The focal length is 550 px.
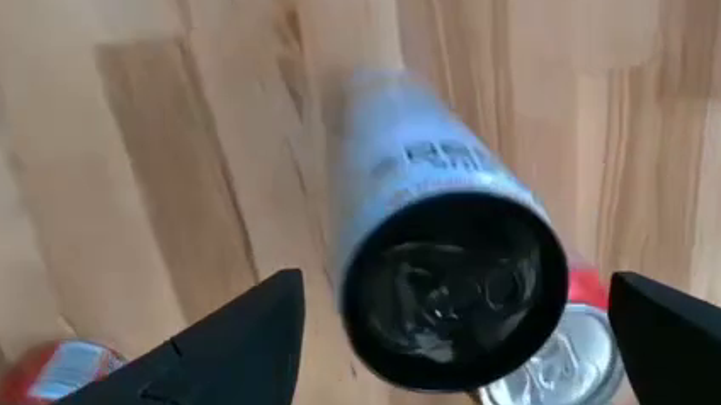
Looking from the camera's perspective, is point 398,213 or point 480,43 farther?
point 480,43

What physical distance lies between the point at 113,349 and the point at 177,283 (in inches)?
2.00

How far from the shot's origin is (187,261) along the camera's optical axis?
0.288 m

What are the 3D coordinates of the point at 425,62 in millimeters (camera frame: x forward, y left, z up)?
(262, -32, 67)

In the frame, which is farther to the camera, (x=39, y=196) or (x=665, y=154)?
(x=665, y=154)

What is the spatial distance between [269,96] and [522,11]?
0.415 ft

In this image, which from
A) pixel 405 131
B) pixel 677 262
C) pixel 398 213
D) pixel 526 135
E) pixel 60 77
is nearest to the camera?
pixel 398 213

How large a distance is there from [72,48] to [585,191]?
25.9 cm

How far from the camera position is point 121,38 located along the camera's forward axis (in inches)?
9.71

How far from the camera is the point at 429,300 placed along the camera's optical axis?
0.422 feet

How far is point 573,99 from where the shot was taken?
0.905ft

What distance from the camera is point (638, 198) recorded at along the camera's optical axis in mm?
302

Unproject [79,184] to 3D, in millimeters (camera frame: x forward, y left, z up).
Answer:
(269, 129, 8)

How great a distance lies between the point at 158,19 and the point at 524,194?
0.622 ft

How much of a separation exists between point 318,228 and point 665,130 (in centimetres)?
19.6

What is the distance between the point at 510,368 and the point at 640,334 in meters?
0.050

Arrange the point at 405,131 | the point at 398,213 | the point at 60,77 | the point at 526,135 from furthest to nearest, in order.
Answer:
the point at 526,135 > the point at 60,77 > the point at 405,131 > the point at 398,213

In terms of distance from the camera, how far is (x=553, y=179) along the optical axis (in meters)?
0.292

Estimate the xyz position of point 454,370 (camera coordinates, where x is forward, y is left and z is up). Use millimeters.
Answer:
(134, -23, -41)

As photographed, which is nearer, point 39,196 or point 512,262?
point 512,262

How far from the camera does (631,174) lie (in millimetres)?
295

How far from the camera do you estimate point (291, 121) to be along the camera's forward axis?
267 mm

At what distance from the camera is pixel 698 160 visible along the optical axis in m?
0.296
